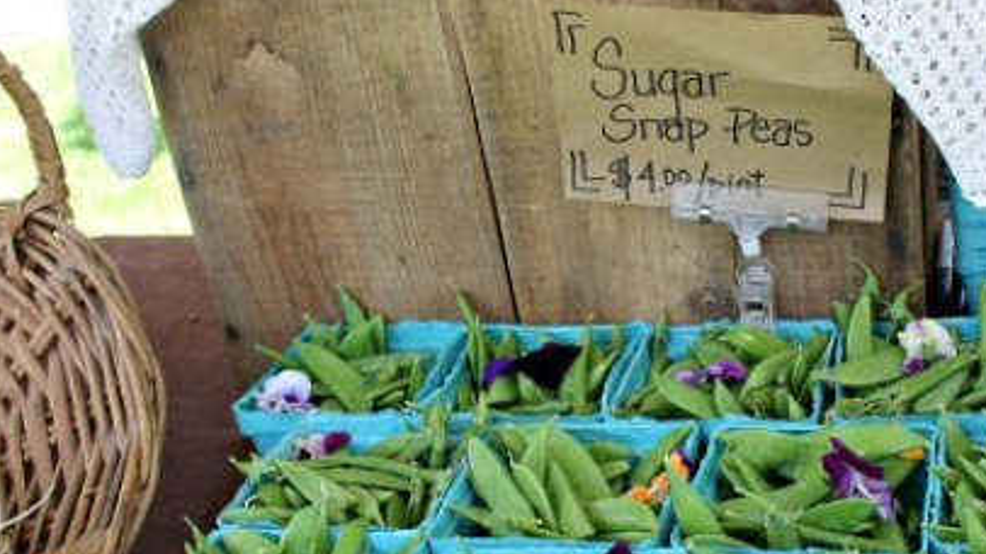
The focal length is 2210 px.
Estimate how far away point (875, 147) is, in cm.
98.5
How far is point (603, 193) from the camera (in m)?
1.023
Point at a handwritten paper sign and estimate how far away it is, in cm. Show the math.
Location: (717, 108)
Opposite edges: (554, 86), (890, 132)
Span in the image = √((890 - 554)² + (132 - 86)²) = 339 px
True span ≈ 15.2 cm
Depth = focal length × true span / span in the image = 2210 × 15.2 / 339 = 99.1 cm
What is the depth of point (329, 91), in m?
1.032
